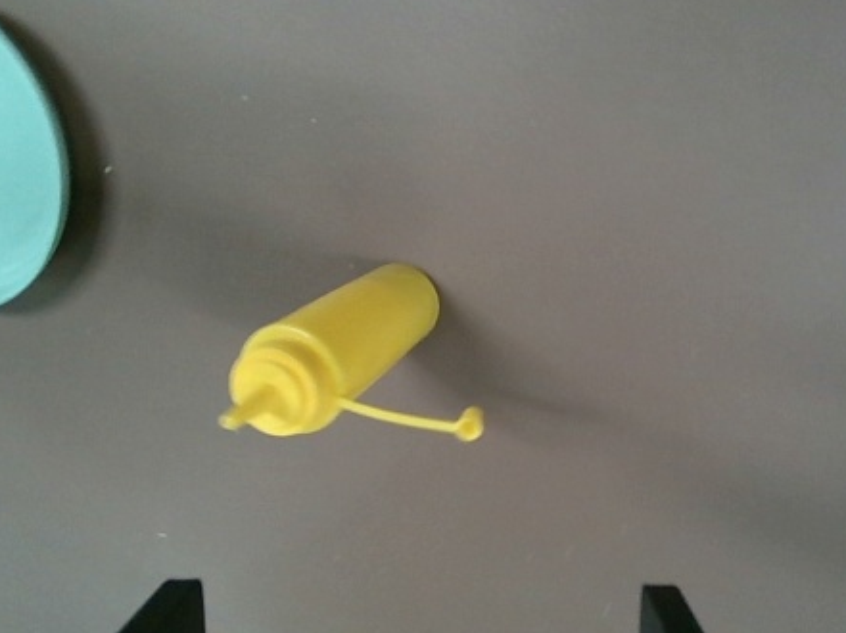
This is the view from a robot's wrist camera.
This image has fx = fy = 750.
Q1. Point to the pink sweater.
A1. I'd need a view that shows the pink sweater, and this one doesn't.

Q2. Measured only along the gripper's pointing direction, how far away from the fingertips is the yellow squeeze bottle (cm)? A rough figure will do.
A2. ~14 centimetres

